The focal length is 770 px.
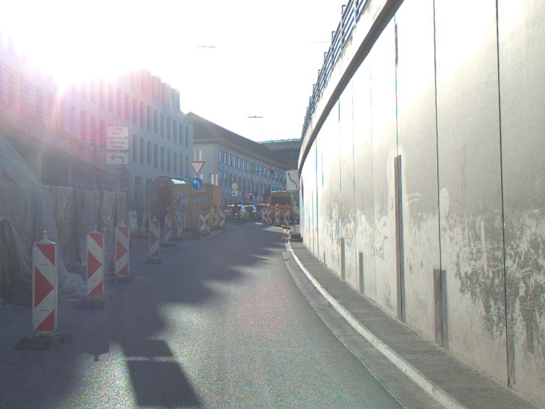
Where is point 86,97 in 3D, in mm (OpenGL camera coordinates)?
(-16073, 8823, -66204)

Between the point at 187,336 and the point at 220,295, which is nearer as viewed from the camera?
the point at 187,336

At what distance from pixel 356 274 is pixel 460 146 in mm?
7021

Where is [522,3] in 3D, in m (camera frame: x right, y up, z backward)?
(2.01, 1.54, -6.40)

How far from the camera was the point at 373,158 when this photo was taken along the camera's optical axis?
42.5 feet

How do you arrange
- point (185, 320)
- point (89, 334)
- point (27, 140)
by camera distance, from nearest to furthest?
1. point (89, 334)
2. point (185, 320)
3. point (27, 140)

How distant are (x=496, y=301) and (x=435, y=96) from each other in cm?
274

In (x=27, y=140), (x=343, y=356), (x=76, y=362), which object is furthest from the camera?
(x=27, y=140)

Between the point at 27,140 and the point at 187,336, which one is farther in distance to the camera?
the point at 27,140

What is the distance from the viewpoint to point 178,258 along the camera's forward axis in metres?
23.6

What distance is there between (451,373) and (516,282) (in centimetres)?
119

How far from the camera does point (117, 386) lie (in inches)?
274

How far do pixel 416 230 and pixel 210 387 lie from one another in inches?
156

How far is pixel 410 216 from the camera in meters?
10.3

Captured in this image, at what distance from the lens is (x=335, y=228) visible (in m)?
18.2

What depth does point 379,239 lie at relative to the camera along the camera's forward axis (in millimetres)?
12427

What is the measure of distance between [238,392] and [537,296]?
266cm

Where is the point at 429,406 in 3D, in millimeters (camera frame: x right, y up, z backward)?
(1293, -1596, -6478)

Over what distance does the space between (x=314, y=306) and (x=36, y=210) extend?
20.0ft

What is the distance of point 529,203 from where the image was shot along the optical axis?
632 centimetres

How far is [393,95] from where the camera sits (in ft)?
36.9

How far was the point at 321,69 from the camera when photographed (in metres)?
22.7

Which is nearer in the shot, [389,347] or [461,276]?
[461,276]
